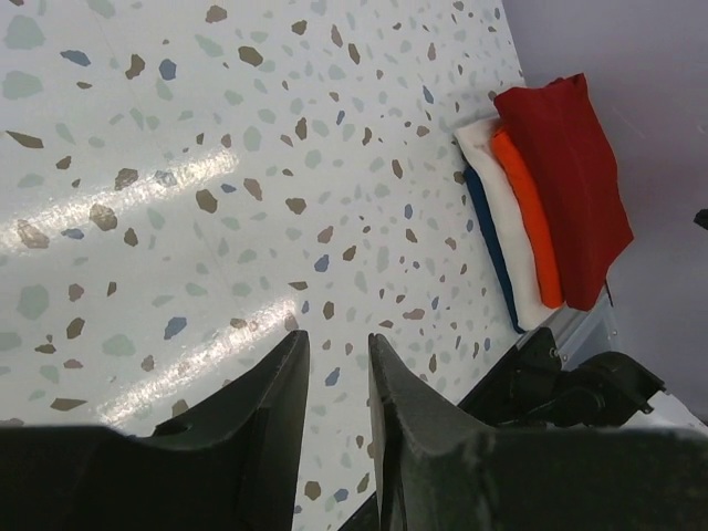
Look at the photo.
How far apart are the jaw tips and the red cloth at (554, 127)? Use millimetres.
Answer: ~421 millimetres
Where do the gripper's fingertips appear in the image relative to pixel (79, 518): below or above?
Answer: above
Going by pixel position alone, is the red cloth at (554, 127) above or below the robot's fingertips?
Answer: above
